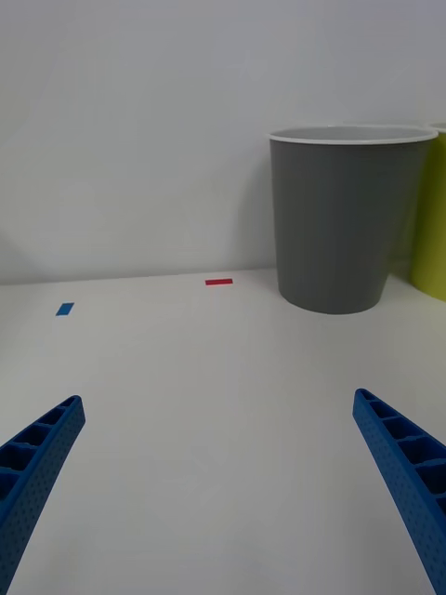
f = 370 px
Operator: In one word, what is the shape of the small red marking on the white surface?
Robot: Rectangular
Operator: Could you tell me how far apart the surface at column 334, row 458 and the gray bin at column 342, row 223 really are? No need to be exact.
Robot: Close to 263 millimetres.
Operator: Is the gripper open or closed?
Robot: It is open.
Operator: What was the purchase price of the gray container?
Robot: The photo does not show what the gray container cost.
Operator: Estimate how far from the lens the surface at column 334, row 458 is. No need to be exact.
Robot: It's roughly 305 millimetres from the lens.
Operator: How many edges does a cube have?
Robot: Twelve edges
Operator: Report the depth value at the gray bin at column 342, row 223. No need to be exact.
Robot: 433 millimetres, roughly.
